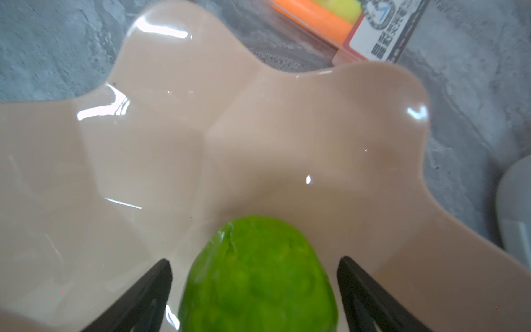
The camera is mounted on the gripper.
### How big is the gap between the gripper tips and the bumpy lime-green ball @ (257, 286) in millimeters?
30

